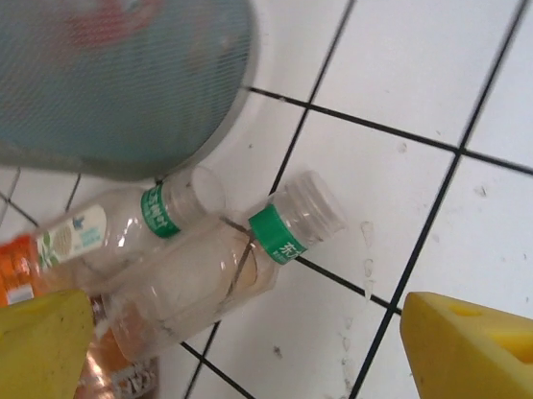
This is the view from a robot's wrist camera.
How far must I push the gripper forward so the fingertips line up with the orange-labelled bottle at pixel (14, 270)?
17.1 cm.

What's the lateral misalignment of the orange-labelled bottle at pixel (14, 270) relative to the jaws?
18.8 cm to the left.

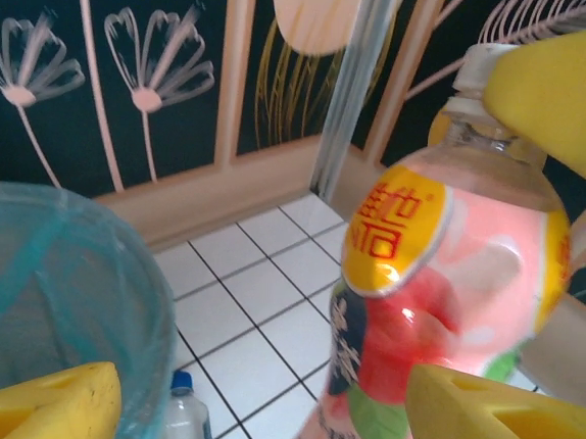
How far must I push the gripper forward so the fingertips line up with the blue cap at pixel (182, 380)?
28.0 cm.

What's the lateral misalignment of the pink bottle at pixel (443, 296) relative to the jaws?
5.0 cm to the right.

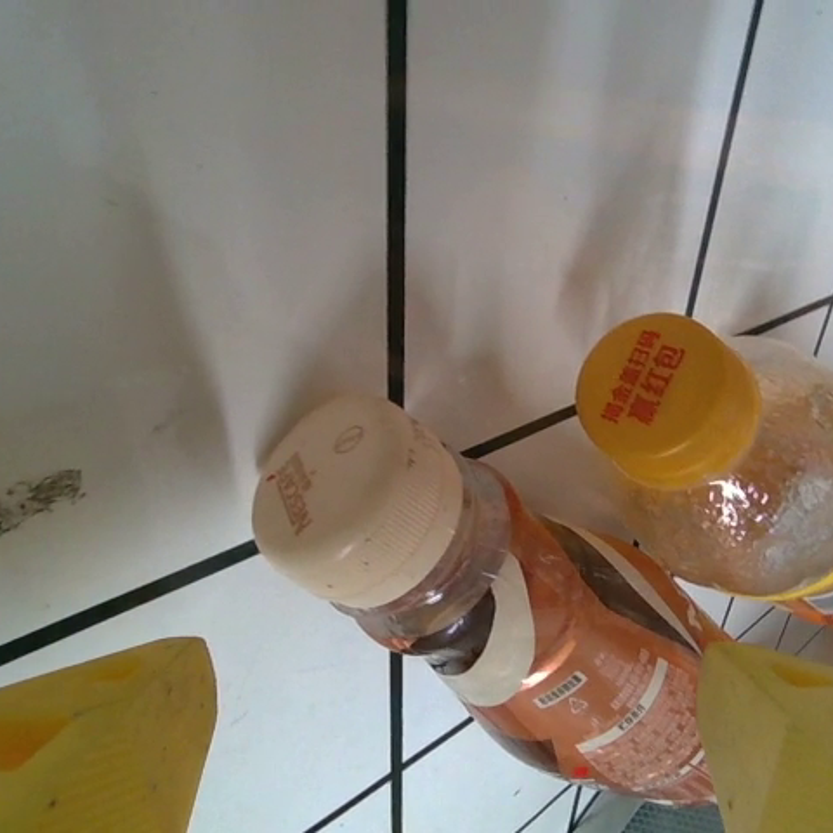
How far must I push the gripper forward so the fingertips line up with the orange-capped bottle at pixel (759, 469)?
5.3 cm.

What's the lateral misalignment of the orange-capped bottle at pixel (759, 469) relative to the jaws?
6.4 cm to the right.

